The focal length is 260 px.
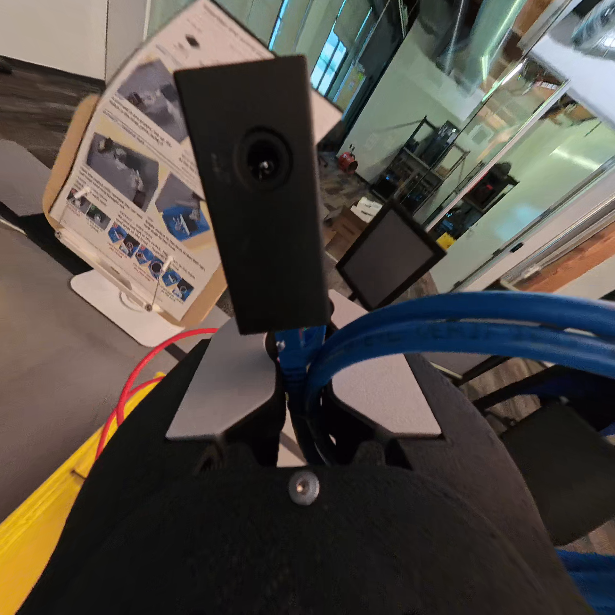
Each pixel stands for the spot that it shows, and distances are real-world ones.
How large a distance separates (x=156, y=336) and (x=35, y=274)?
246 mm

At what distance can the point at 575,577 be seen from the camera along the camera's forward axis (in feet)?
0.230

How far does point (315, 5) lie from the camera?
4.491m

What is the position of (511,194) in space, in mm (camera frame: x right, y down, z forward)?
(2966, -1645, 3748)

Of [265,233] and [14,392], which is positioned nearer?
[265,233]

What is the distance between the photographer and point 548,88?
2918 millimetres

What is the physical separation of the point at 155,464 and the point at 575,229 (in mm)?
4925

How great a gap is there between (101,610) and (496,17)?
5517 mm

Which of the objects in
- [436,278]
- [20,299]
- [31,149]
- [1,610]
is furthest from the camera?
[436,278]

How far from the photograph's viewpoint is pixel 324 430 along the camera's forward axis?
0.089 meters

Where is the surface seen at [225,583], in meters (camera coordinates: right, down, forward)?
(-0.012, 0.042, 0.039)

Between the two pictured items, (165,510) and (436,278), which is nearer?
(165,510)

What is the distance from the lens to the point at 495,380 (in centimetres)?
310.6

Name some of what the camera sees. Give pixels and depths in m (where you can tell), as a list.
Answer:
- black switch [256,186]: 0.050 m
- blue cord [466,336]

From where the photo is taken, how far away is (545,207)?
3141 mm

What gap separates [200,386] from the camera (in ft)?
0.250

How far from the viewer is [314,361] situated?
80 mm

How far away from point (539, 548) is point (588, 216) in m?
4.897
